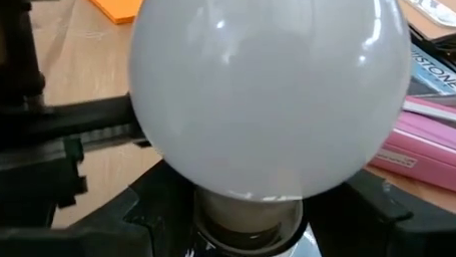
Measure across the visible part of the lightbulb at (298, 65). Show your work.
Actual size ≈ 5.6 cm
Endpoints: (129, 65), (410, 65)
Size in the image = 410 − 129 = 281 px
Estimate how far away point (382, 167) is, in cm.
24.4
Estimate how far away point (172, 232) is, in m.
0.078
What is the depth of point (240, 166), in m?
0.062
